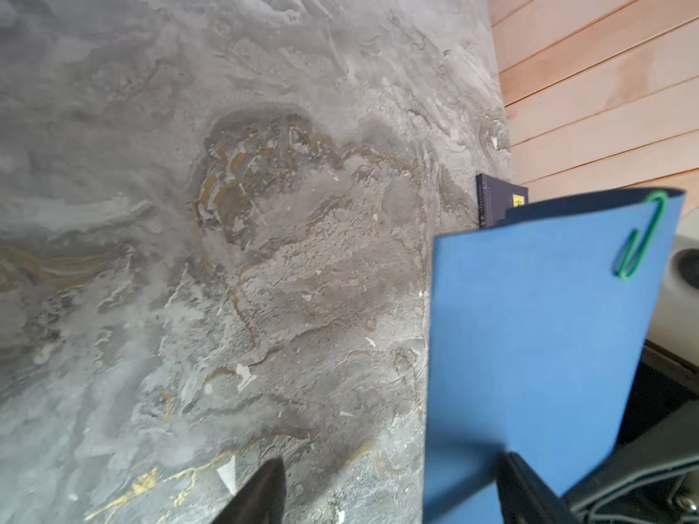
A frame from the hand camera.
How far is the green paperclip displaced vertically from the end effector's aim, in the end effector frame? I need it in cm. A rough figure will do.

6 up

distance left right from fingers to the green paperclip? I need it in cm. A rough figure will do.

7 to the right

How far into the scene is the green paperclip, counting from the camera? I need it in cm. A rough figure will do. Leave out the unit.

9

